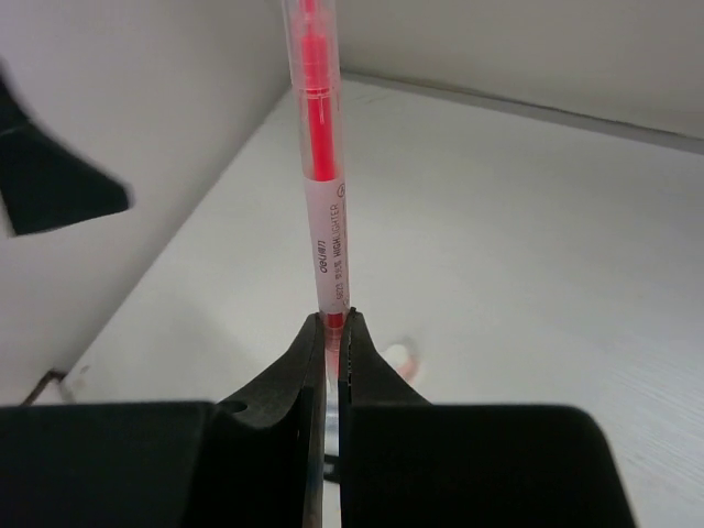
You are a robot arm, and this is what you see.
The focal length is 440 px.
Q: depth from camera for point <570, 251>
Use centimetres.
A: 43.9 cm.
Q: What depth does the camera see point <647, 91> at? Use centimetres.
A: 42.6 cm.
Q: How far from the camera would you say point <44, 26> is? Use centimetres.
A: 55.8 cm.
